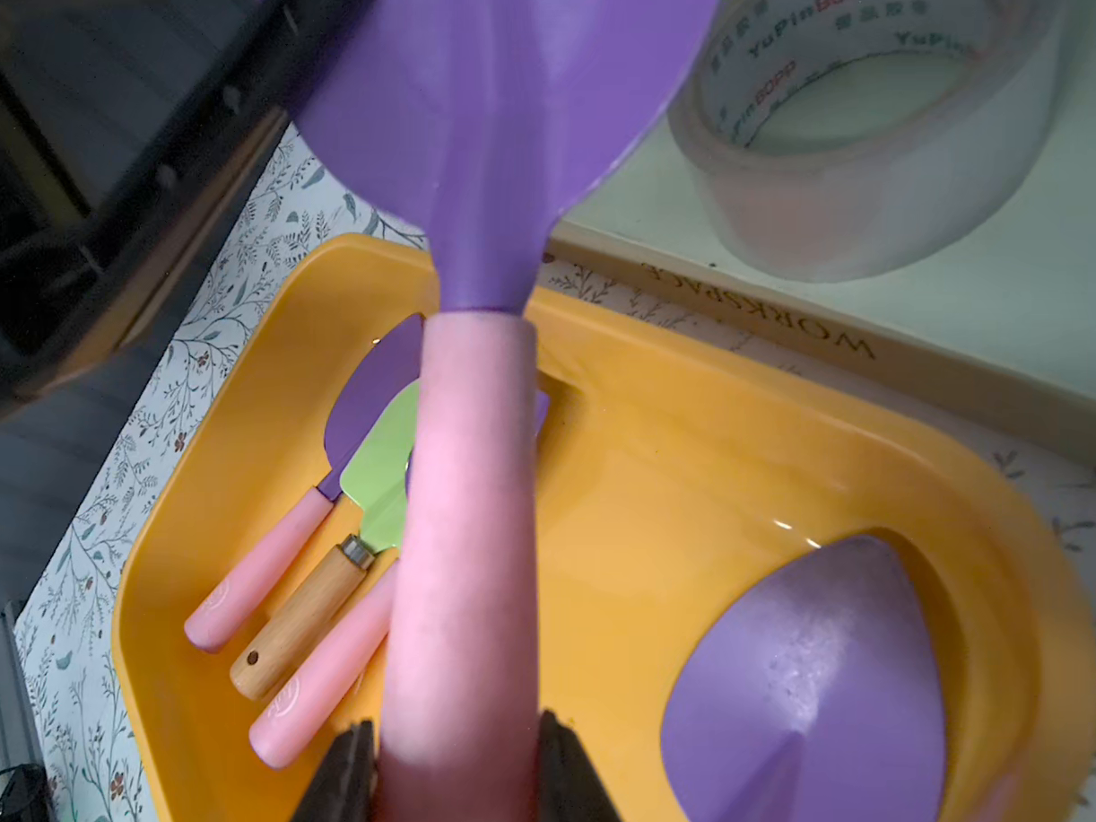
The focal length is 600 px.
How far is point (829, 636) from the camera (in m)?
0.178
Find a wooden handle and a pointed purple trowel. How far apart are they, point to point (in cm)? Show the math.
Wooden handle: pixel (303, 619), depth ≈ 31.2 cm
Pointed purple trowel: pixel (808, 730), depth ≈ 17.6 cm
Offset across the image ≈ 18.3 cm
Depth offset = 31.2 − 17.6 = 13.6 cm
Total distance = √(offset across the image² + depth offset²) = √(18.3² + 13.6²) = 22.8 cm
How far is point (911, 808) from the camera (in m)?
0.156
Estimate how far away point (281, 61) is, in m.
0.084
